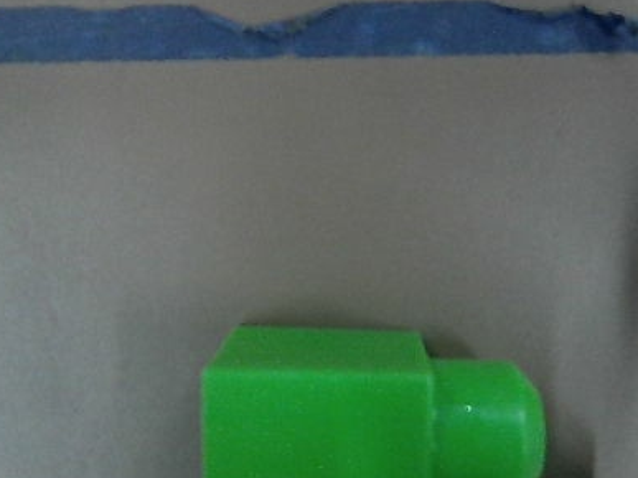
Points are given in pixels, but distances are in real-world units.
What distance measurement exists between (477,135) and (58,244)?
8.6cm

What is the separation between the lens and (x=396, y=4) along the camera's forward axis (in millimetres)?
148

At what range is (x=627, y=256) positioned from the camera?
15.1 centimetres

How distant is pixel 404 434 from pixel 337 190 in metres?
0.051

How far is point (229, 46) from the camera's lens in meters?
0.151

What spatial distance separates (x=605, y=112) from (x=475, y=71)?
0.088 feet

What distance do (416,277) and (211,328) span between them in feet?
0.140

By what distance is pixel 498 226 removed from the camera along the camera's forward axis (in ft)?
0.497

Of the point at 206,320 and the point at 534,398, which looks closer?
the point at 534,398

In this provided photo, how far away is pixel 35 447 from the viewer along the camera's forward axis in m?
0.163

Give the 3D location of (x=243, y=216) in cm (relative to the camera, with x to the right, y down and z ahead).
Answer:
(-1.5, -0.4, 15.4)

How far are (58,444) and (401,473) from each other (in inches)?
3.04

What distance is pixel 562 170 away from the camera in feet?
0.490

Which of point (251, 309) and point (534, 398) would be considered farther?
point (251, 309)

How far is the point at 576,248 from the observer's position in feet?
0.496

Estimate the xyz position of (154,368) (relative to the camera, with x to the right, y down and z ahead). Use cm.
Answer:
(-3.4, 2.7, 15.9)

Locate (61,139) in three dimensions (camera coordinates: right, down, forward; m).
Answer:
(-0.050, -0.019, 0.155)

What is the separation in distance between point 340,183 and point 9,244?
0.067 m

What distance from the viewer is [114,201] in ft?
0.511

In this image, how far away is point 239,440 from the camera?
4.95 inches
